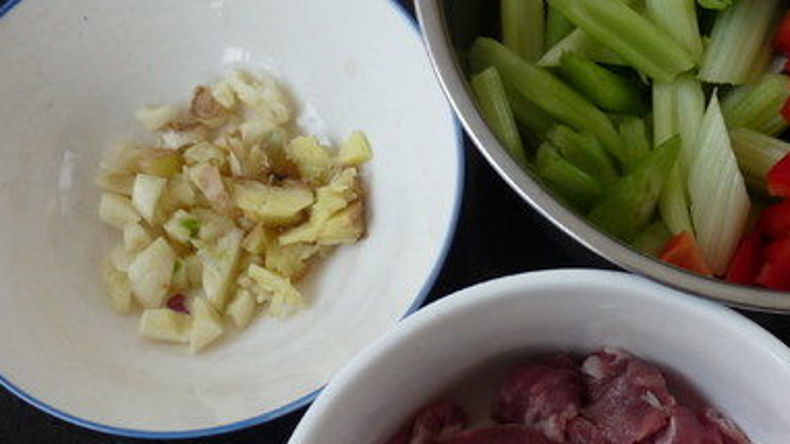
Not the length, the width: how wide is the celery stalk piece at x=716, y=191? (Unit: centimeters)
around 1.6 centimetres
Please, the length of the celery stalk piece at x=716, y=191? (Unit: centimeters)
around 5.0 centimetres
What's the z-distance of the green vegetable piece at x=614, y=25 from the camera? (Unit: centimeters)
around 48.2 centimetres
